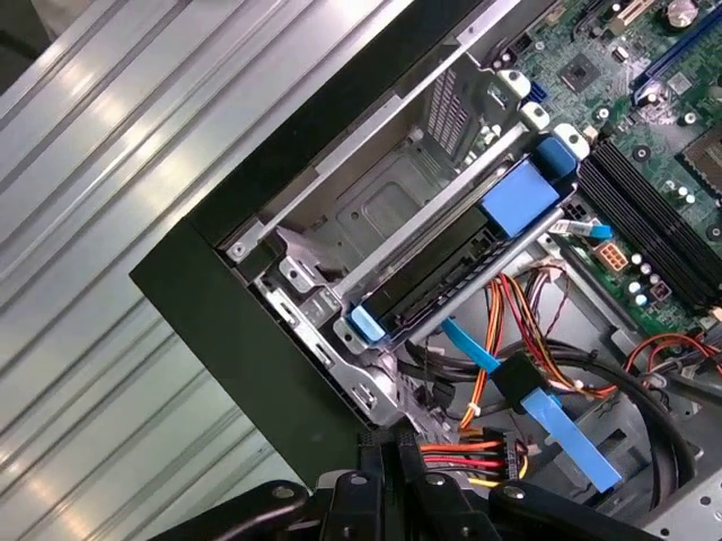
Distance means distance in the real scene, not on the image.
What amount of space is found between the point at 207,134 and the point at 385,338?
10.35 inches

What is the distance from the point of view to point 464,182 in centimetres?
19.4

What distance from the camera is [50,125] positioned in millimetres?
376

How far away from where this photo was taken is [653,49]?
316mm

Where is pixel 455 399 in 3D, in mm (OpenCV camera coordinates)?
(71, 94, 338)

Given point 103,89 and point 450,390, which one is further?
point 103,89

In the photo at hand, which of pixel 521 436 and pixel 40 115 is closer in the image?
pixel 521 436

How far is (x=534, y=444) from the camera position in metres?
0.338

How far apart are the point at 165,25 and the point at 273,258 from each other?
29.8cm

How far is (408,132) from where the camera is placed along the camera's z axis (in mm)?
340

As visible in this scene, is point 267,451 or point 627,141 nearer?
point 627,141

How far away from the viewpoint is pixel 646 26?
31.7cm

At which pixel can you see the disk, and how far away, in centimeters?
[434, 289], 19.6 centimeters

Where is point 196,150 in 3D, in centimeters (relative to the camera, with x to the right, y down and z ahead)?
(-13.6, -10.5, 36.8)

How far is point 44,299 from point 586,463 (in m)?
0.426

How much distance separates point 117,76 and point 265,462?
0.346m

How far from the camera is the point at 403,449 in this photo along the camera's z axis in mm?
138

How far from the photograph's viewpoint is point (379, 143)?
1.006 feet
